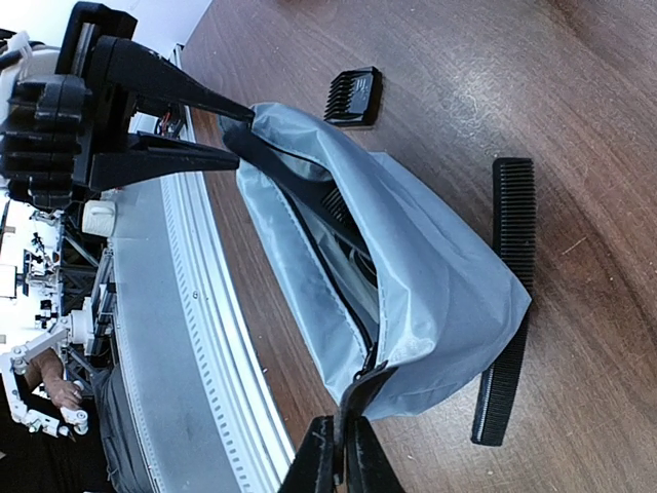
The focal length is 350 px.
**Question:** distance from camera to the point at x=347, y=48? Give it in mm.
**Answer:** Depth: 284 mm.

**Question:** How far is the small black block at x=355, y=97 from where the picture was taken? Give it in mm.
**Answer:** Close to 259 mm.

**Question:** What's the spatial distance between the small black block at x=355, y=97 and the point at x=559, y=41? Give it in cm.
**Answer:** I'd say 15.9 cm.

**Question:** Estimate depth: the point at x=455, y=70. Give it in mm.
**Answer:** I'd say 211 mm.

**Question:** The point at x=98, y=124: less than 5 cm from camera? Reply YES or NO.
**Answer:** NO.

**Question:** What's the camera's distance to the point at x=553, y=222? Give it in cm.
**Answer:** Close to 16.4 cm.

